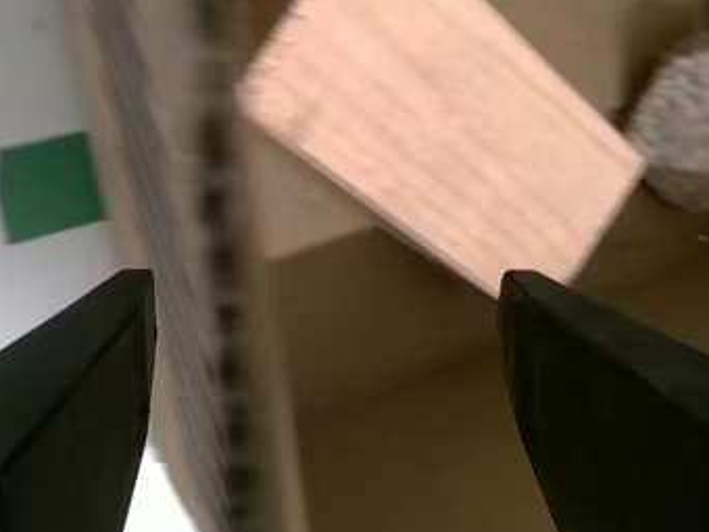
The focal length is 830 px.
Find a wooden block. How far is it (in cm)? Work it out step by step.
Location: (390, 78)
Edge pixels: (344, 187), (508, 23)
Size in the image = sqrt((508 - 344)**2 + (187 - 23)**2) = 232 px
Real size ~ 6.3 cm
Distance from the camera = focal length * real size / size in the image = 830 * 6.3 / 232 = 22.5 cm
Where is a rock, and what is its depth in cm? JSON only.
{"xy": [697, 115], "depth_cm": 28.7}
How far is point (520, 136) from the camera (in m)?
0.23
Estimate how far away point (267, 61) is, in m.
0.20
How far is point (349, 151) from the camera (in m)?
0.21
